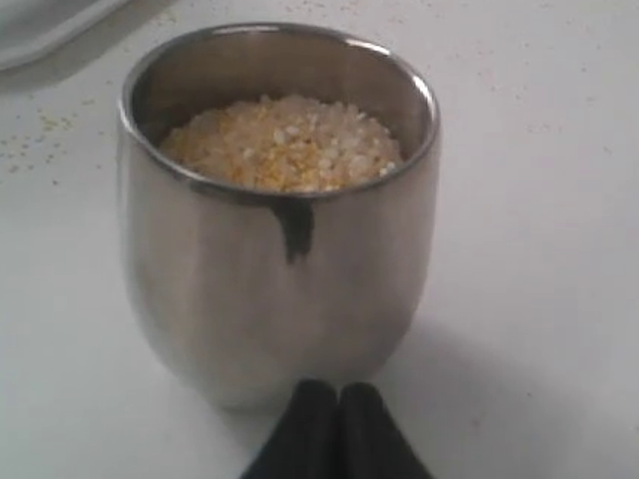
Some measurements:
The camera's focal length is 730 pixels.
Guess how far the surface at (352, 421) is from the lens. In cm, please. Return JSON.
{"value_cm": 10.1}
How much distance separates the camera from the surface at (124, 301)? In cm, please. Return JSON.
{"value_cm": 21.2}
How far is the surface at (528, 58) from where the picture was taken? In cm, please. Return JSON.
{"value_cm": 34.3}
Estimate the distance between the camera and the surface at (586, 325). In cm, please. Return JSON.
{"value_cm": 21.8}
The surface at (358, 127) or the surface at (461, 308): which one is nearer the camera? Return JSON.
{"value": "surface at (358, 127)"}
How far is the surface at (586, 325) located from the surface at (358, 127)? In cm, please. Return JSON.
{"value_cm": 9.7}
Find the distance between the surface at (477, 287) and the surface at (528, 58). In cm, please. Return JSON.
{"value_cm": 16.1}
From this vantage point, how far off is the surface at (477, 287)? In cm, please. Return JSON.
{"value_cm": 22.6}
